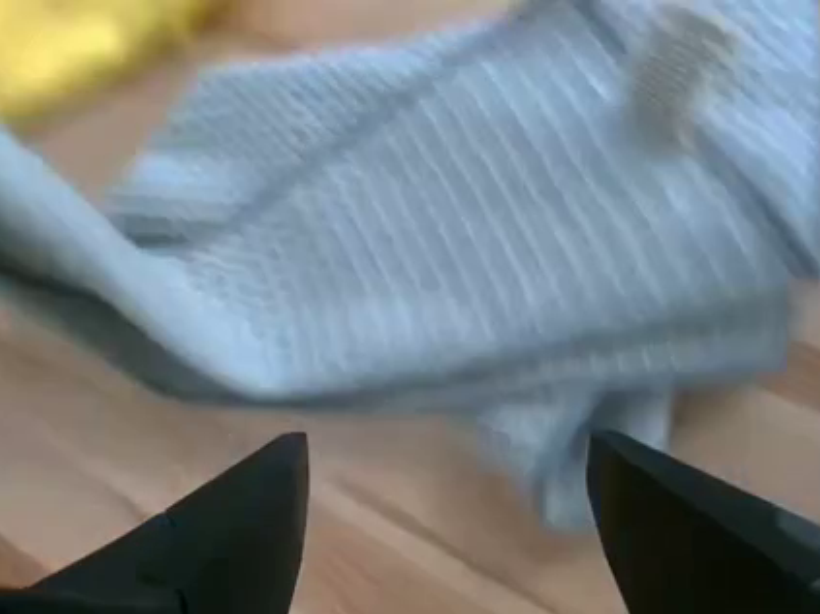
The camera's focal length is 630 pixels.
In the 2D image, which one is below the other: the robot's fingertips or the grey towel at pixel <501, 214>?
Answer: the robot's fingertips
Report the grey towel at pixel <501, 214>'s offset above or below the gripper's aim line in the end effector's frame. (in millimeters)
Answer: up 26 mm
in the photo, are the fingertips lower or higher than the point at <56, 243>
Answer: lower
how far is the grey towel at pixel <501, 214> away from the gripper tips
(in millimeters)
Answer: 118 mm
